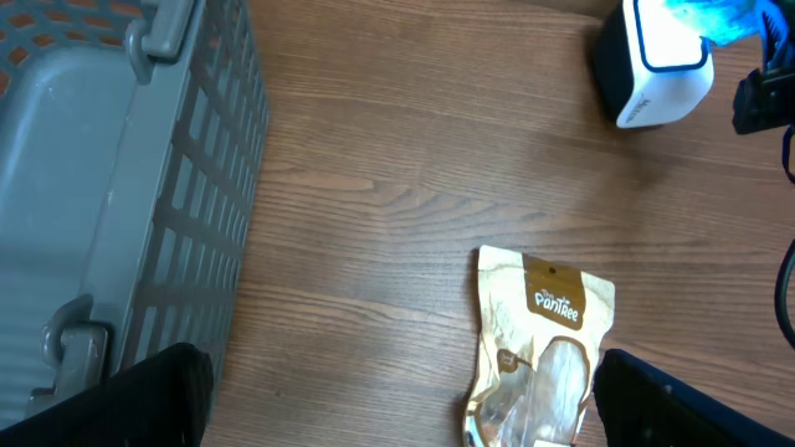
- gap fingertips the brown snack pouch: 31.1 centimeters
